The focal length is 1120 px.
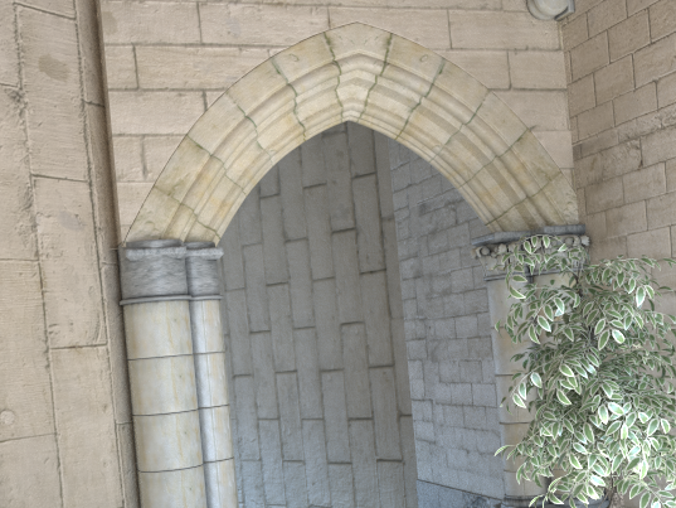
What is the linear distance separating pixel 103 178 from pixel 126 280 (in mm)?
467

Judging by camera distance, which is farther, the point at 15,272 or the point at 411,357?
the point at 411,357

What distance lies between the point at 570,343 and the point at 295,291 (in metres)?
4.45

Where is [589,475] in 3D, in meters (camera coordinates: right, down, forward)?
(0.88, 0.77, 3.79)

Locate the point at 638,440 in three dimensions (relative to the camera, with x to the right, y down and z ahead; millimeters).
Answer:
(1023, 632, 3701)

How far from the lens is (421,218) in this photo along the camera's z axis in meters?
7.23

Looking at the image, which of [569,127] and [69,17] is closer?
[69,17]

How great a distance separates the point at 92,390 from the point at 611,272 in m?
2.13

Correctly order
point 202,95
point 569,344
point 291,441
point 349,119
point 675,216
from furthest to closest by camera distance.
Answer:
point 291,441 > point 349,119 > point 202,95 > point 675,216 > point 569,344

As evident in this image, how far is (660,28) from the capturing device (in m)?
4.56

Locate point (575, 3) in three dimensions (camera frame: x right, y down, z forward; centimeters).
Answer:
(111, -116, 521)

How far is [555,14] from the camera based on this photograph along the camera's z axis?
521 cm

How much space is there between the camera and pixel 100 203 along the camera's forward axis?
15.7 feet

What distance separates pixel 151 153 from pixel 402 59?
3.97ft

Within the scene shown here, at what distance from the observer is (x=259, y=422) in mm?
8708

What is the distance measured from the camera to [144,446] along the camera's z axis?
4.59 metres

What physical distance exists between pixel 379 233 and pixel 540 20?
275 cm

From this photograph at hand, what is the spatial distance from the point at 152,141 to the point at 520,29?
5.94 feet

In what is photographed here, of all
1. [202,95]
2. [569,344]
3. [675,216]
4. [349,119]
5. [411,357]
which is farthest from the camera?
[411,357]

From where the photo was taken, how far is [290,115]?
507 cm

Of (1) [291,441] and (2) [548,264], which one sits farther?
(1) [291,441]

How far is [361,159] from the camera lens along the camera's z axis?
7.92 metres

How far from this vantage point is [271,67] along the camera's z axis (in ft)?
16.1
